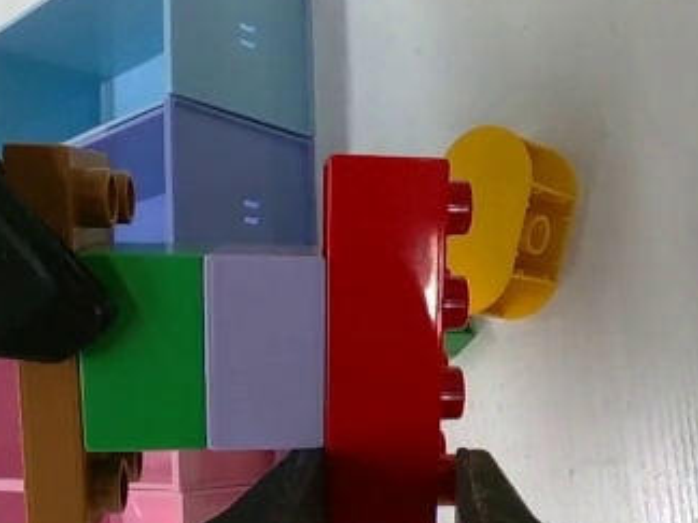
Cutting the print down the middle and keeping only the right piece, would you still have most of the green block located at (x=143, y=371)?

no

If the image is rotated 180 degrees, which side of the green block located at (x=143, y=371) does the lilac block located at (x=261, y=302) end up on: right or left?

left

